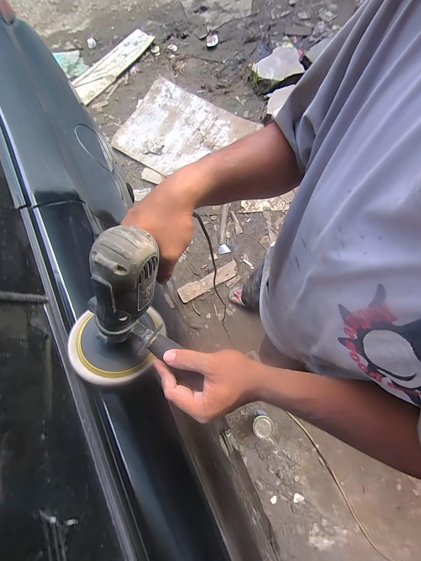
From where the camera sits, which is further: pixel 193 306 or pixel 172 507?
pixel 193 306

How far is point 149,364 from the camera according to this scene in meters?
0.339

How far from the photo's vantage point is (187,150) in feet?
5.893

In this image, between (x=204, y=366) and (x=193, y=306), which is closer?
(x=204, y=366)

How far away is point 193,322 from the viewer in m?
1.372

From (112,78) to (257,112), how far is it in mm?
1316

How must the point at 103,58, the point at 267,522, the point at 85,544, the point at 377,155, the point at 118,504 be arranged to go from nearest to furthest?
the point at 377,155 → the point at 85,544 → the point at 118,504 → the point at 267,522 → the point at 103,58

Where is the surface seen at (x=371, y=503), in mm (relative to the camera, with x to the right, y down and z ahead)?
(827, 1148, 1131)

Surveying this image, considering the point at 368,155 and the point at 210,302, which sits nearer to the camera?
the point at 368,155

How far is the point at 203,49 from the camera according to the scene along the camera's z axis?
1.908 meters

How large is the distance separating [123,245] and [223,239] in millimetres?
1345

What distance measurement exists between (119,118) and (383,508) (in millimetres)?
3018

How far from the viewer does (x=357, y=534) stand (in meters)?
1.105

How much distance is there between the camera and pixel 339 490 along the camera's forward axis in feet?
3.817

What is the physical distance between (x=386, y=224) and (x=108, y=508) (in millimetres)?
448

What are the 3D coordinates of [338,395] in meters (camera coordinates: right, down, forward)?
(0.164, 0.148, 0.282)

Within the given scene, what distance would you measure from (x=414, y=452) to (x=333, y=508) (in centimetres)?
142.0

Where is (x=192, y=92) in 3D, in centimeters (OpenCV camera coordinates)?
(-14.8, -151.2, 176.8)

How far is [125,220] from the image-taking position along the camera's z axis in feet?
0.959

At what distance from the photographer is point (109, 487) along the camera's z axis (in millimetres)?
294

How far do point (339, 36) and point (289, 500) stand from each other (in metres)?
1.715

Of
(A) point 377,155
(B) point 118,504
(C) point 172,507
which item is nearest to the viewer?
(A) point 377,155

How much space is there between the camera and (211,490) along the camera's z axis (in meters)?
0.472
